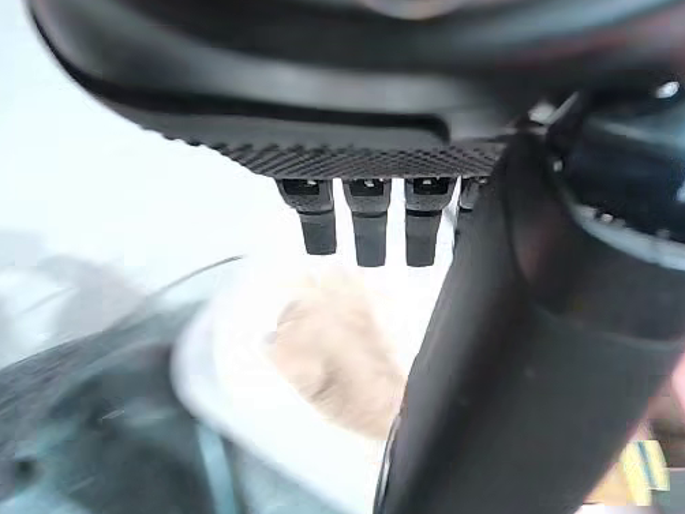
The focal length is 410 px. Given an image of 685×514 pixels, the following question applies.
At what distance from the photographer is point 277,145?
0.07m

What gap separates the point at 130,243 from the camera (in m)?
0.71

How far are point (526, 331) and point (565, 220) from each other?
0.02 m

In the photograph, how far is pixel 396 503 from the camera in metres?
0.09

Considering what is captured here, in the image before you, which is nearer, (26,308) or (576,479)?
(576,479)

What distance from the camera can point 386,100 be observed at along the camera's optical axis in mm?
57

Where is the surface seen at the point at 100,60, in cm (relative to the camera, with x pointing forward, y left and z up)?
(5.7, 3.0, 2.5)

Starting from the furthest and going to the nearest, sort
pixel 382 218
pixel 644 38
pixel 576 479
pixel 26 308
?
pixel 26 308 > pixel 382 218 > pixel 576 479 > pixel 644 38

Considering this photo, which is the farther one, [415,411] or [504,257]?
[415,411]

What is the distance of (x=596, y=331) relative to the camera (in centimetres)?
5.6

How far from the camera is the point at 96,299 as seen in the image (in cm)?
65.1

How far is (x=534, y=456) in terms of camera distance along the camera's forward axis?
7.1 centimetres

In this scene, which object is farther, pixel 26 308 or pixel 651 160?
pixel 26 308

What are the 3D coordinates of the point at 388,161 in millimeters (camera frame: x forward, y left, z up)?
(79, -9, 18)

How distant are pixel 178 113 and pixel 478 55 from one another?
0.141 ft

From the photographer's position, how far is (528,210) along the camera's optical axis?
0.06 metres

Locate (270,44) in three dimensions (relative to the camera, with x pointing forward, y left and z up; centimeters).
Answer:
(5.3, 0.8, 2.6)

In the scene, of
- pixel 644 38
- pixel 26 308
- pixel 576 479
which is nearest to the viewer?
pixel 644 38

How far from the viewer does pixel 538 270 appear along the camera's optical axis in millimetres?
58

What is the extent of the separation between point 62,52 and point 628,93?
7.4 centimetres

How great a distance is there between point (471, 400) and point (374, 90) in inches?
2.08

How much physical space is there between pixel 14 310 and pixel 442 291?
669 mm

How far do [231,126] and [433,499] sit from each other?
8.0 cm
